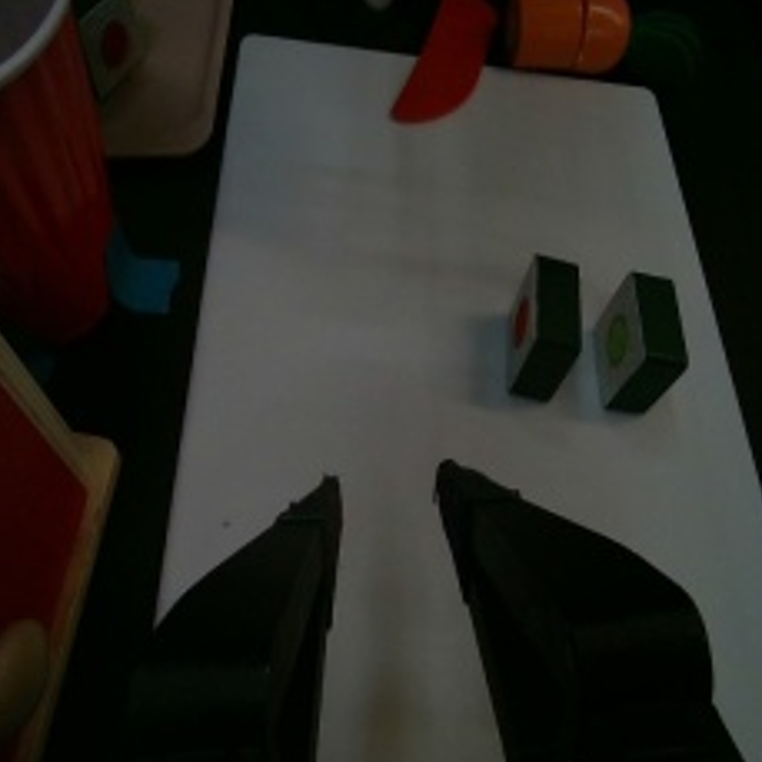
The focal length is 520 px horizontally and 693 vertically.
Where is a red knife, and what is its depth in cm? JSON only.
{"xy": [444, 58], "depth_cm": 32.8}
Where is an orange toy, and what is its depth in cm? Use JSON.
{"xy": [567, 24], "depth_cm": 31.7}
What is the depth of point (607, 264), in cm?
28.2
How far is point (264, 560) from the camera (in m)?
0.096
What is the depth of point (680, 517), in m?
0.231
